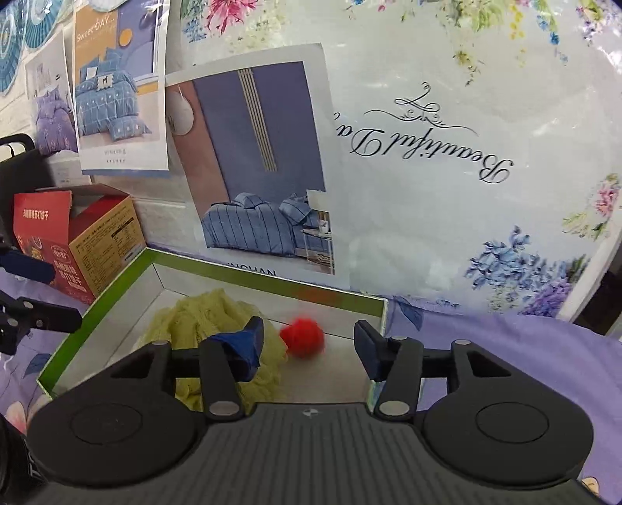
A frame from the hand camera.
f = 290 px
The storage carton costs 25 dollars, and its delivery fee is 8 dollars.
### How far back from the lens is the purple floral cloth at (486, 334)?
10.4 inches

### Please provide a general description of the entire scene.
An open white box with a green rim rests on a purple patterned cloth and contains crumpled yellow material and a fluffy red item. Behind it are a red and brown carton, printed pictures of bedding, and a white plastic sheet decorated with flowers. Black gripper parts occupy the foreground.

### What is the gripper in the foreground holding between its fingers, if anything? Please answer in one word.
Nothing

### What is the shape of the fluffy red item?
The fluffy red item is round, like a ball.

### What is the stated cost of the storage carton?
The storage carton costs 25 dollars.

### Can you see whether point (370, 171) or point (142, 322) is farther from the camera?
point (142, 322)

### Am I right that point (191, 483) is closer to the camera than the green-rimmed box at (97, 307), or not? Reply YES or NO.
YES

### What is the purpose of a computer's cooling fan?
A cooling fan moves air through a computer to carry heat away from its components.

